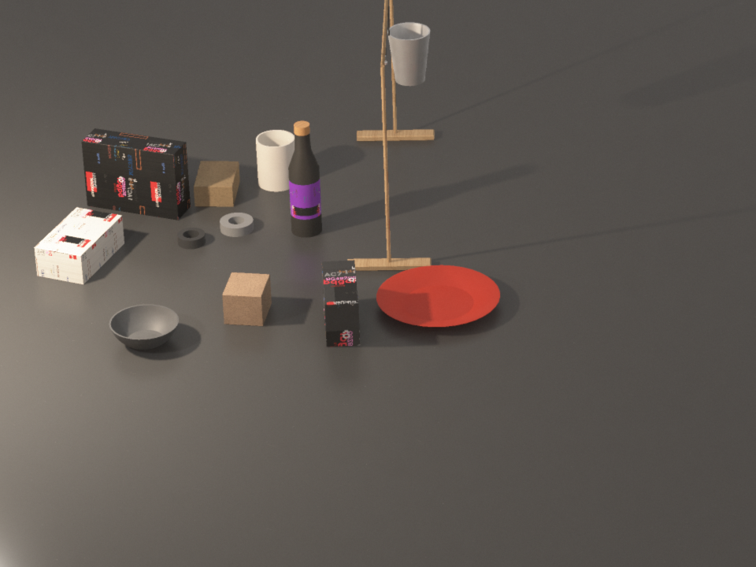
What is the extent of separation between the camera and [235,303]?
5368 millimetres

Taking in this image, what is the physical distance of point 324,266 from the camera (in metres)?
5.389

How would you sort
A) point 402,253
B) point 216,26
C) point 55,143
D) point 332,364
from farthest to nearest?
point 216,26
point 55,143
point 402,253
point 332,364

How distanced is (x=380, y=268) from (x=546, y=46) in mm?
1048

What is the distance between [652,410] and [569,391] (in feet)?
0.514

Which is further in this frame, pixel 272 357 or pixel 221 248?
pixel 221 248

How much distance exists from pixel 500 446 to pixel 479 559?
33.6 cm

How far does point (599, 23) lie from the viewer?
6.498 meters

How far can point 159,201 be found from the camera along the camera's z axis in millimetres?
5748

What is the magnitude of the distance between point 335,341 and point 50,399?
1.737 feet

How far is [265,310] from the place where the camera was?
17.727ft

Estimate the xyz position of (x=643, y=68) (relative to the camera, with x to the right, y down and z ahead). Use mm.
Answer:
(573, -465, 6290)

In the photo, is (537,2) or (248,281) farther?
(537,2)

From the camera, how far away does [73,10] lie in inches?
261.65

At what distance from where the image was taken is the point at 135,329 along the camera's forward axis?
5374mm

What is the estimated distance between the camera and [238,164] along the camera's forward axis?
5861 millimetres

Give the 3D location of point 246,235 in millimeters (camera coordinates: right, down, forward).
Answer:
(-258, -95, 5691)

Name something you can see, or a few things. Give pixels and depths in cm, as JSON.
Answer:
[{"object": "box", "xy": [79, 246], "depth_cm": 554.2}]
